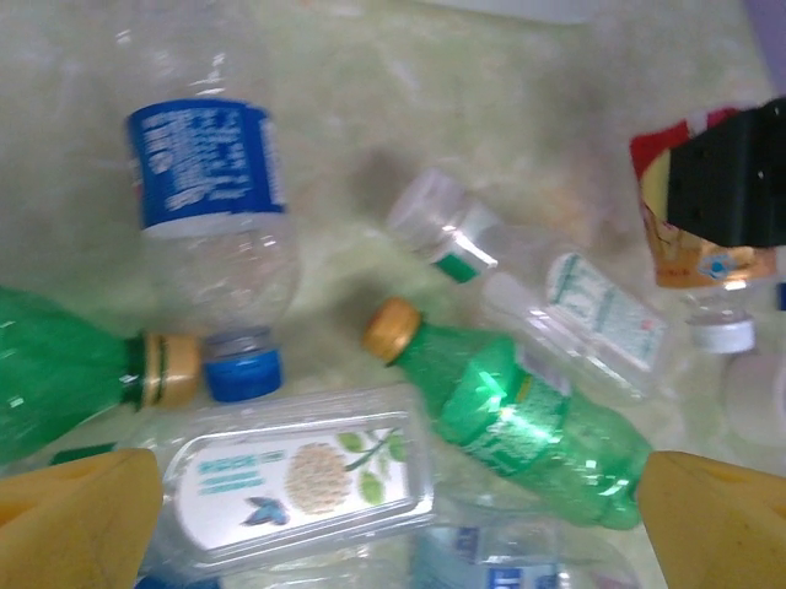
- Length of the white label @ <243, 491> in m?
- Roughly 0.078 metres
